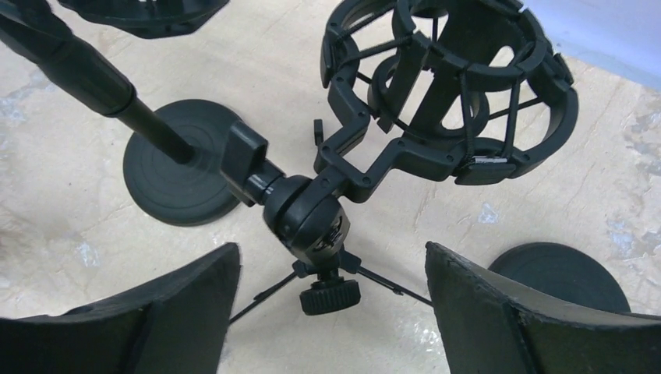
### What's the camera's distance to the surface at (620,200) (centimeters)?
It's roughly 28.2 centimeters from the lens.

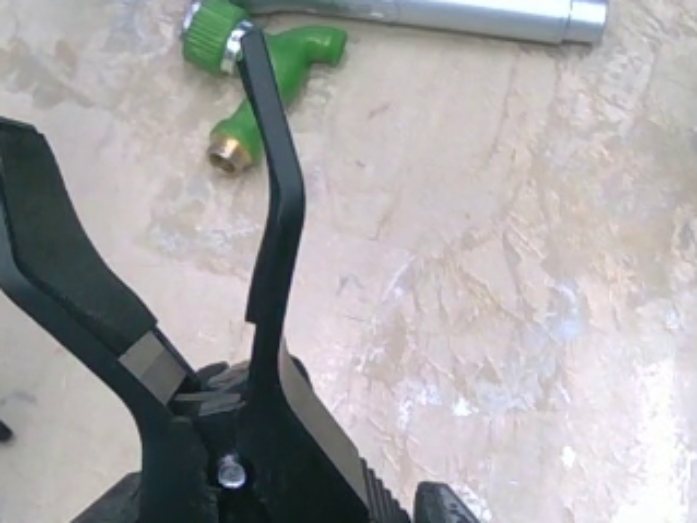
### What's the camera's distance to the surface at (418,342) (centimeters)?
It's roughly 45.9 centimeters from the lens.

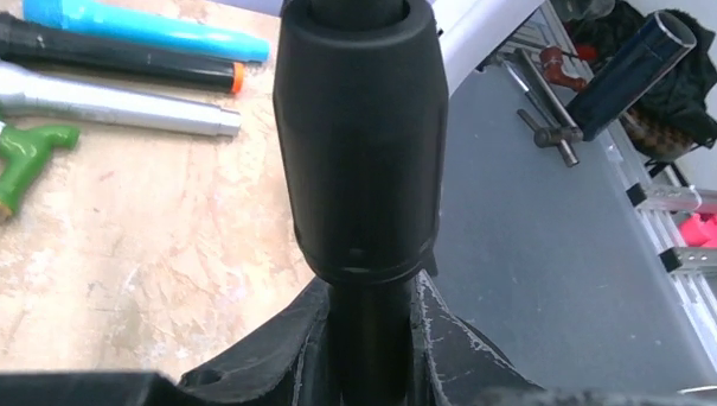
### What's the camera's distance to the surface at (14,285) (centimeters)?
It's roughly 39.8 centimeters from the lens.

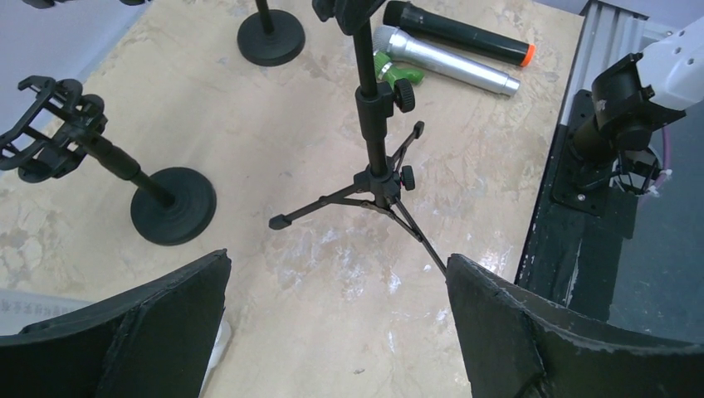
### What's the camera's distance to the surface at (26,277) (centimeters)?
It's roughly 44.8 centimeters from the lens.

